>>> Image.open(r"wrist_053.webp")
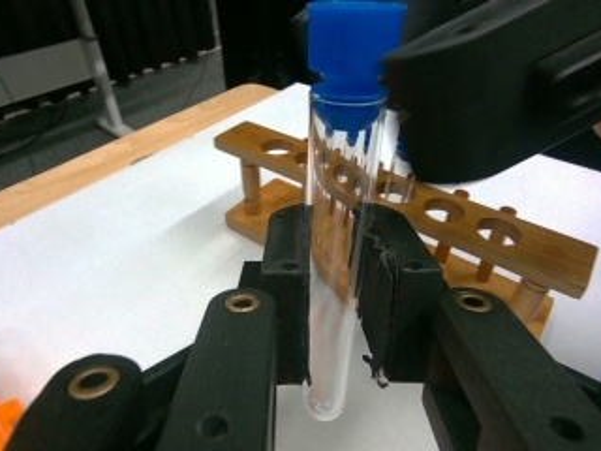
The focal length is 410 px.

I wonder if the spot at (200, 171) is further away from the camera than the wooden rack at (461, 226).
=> yes
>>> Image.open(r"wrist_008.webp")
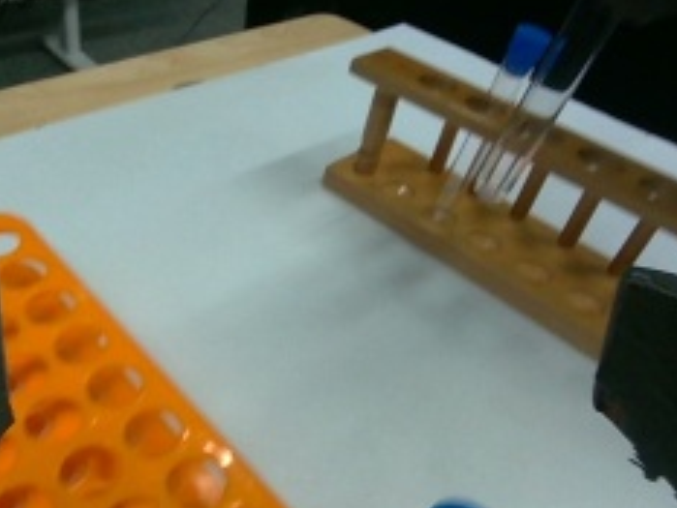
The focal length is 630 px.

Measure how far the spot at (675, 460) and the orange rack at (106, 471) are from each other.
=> 15.5 cm
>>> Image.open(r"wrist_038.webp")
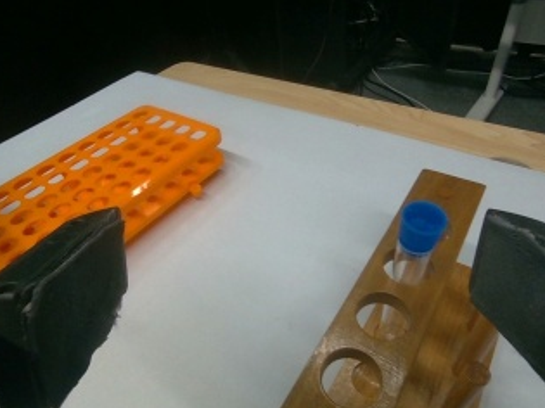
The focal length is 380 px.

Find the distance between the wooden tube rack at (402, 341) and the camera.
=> 15.1 cm
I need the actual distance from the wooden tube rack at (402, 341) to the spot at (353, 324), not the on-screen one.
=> 2.0 cm
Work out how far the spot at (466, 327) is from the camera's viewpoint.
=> 22.6 cm
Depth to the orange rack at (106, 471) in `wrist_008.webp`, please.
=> 18.2 cm
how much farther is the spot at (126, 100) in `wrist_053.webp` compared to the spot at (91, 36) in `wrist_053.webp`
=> 51.8 cm
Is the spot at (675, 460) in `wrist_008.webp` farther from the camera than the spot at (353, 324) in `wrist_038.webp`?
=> no
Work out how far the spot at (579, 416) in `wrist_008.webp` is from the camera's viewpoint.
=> 30.4 cm
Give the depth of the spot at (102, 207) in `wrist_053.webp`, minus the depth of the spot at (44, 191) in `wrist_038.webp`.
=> 5.6 cm
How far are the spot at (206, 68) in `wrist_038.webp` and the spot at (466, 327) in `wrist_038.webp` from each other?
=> 56.7 cm
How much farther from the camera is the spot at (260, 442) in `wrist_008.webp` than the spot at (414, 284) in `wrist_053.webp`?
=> 18.2 cm
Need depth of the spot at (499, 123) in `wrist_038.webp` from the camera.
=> 149.2 cm
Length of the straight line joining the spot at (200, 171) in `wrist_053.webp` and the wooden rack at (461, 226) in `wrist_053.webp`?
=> 27.8 cm
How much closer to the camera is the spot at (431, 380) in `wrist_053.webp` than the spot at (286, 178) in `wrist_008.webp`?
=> 33.2 cm
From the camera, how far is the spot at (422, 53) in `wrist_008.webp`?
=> 61.0 cm
